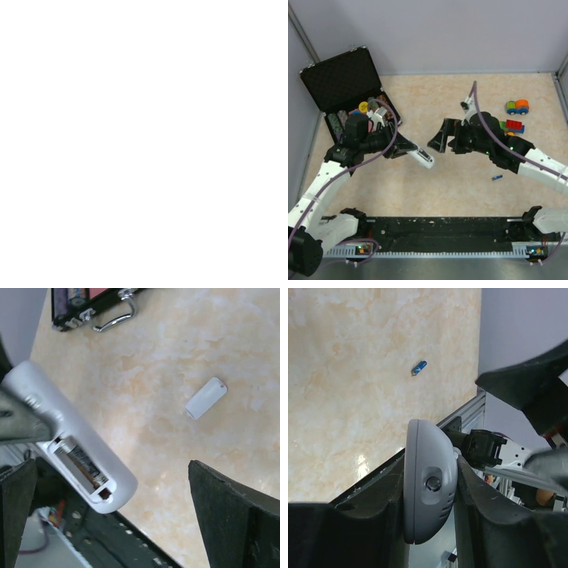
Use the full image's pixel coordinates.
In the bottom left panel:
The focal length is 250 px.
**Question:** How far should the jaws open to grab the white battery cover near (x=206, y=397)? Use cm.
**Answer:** 2.8cm.

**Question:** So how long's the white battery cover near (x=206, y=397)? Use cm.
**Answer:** 6.3cm.

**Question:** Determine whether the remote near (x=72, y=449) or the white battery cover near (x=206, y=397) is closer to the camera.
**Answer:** The remote.

